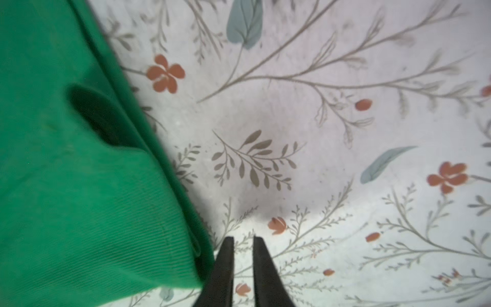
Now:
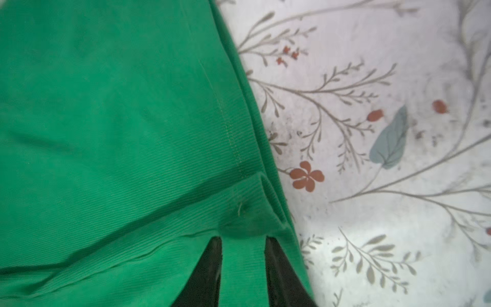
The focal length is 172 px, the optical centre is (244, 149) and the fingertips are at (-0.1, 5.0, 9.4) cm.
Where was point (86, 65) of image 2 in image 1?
out of view
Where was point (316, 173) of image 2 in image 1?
[175, 67]
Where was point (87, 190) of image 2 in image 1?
out of view
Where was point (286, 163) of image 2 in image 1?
[139, 61]
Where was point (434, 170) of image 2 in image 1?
[297, 42]
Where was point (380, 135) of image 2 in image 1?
[234, 6]
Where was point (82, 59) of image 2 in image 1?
out of view
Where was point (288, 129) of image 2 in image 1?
[130, 14]
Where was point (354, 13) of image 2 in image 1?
out of view
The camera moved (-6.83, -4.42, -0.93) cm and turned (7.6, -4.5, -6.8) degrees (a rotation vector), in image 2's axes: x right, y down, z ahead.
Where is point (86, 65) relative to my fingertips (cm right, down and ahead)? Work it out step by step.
Same point in image 1: out of view, so can't triangulate
Depth by eye ~ 11.0 cm
Right of the camera ~ -10.2 cm
Down from the camera ~ -5.0 cm
Offset = (right, down, depth) - fingertips = (-10.2, -5.0, 11.0) - (-0.1, 5.0, 9.4) = (-10.1, -10.0, 1.6) cm
Between the fingers? no
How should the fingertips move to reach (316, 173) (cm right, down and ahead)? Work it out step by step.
Same point in image 1: (175, 67)
Lens distortion: small
Without the rotation = (175, 67) rotated by (-7.6, 4.5, 6.8) degrees = (201, 89)
Parallax in x = 201 - 316 = -115 px
Pixels from centre = 201 - 244 = -43 px
Depth = (focal length * move right - pixels from centre * move ahead) / parallax = (172 * (-6.83) - (-43) * (-0.93)) / (-115) = (-1174.76 - 39.99) / (-115) = -1214.75 / (-115) = 10.6 cm
Right of the camera = (x - centre x) * depth / focal length = (316 - 244) * 10.6 / 172 = 4.4 cm
Down from the camera = (y - centre y) * depth / focal length = (173 - 149) * 10.6 / 172 = 1.5 cm
Offset = (right, down, depth) - fingertips = (4.4, 1.5, 10.6) - (-0.1, 5.0, 9.4) = (4.5, -3.5, 1.2) cm
Between the fingers? no
